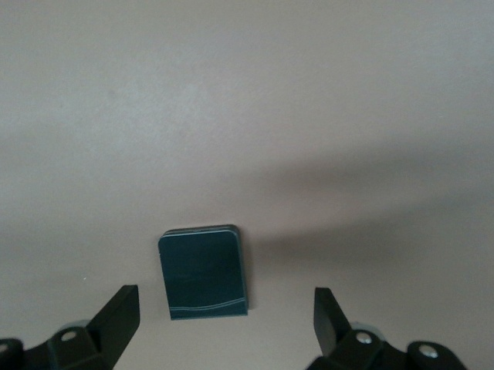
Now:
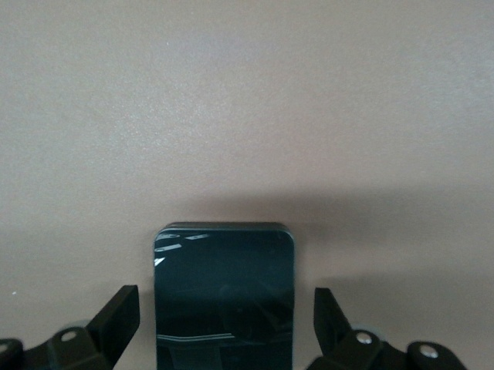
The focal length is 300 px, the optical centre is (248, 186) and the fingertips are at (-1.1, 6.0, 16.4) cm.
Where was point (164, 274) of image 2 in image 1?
[169, 269]
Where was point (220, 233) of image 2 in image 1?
[209, 236]
